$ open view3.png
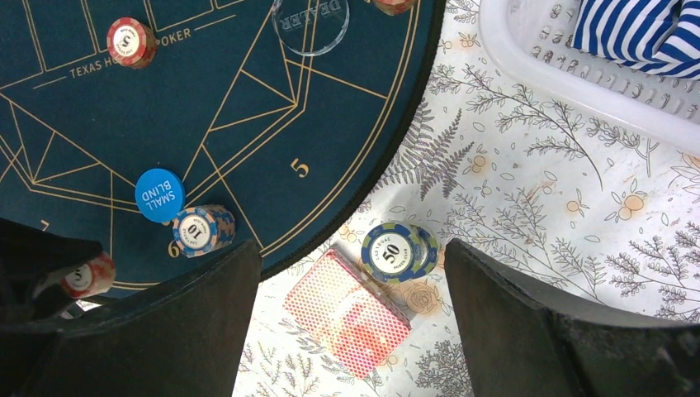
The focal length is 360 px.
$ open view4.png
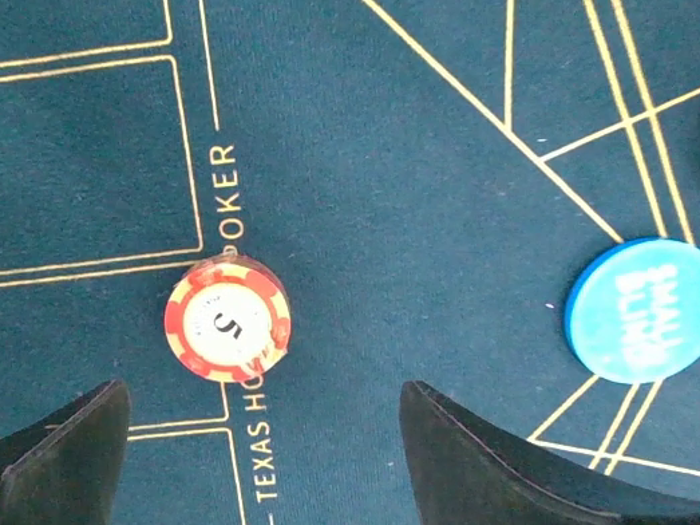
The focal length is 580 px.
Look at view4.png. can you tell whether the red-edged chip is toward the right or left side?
Left.
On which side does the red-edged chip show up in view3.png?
Left.
